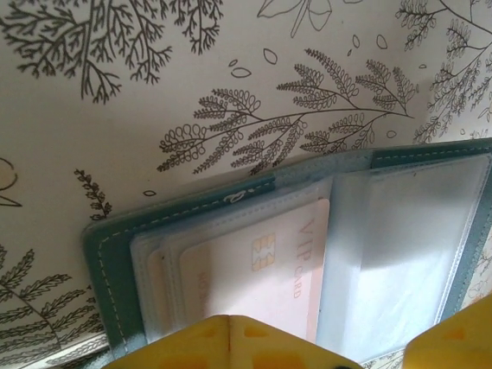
jaw alignment to the folding card holder at <107, 241> (metres; use signs: + is right and up) ... [-0.030, 0.029]
